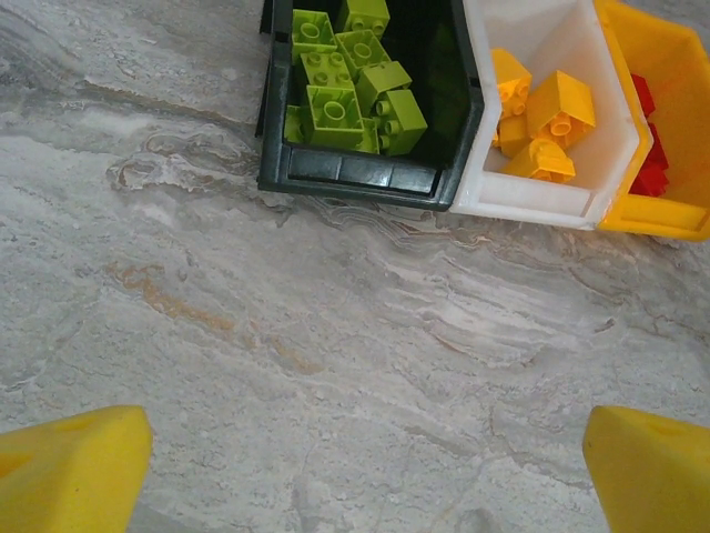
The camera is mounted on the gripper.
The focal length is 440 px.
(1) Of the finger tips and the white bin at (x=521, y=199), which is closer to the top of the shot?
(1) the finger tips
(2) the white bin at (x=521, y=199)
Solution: (2)
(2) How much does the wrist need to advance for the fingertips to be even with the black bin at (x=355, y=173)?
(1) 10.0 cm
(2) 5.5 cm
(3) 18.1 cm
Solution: (3)
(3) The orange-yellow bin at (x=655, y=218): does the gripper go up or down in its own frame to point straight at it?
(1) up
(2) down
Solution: (2)
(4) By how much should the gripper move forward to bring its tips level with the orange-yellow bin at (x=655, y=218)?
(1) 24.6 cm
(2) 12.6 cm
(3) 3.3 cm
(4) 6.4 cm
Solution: (1)
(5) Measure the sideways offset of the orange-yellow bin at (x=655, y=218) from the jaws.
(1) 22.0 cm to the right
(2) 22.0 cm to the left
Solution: (1)
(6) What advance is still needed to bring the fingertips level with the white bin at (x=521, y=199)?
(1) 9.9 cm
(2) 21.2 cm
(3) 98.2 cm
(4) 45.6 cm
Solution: (2)
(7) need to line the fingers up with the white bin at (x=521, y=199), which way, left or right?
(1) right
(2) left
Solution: (1)
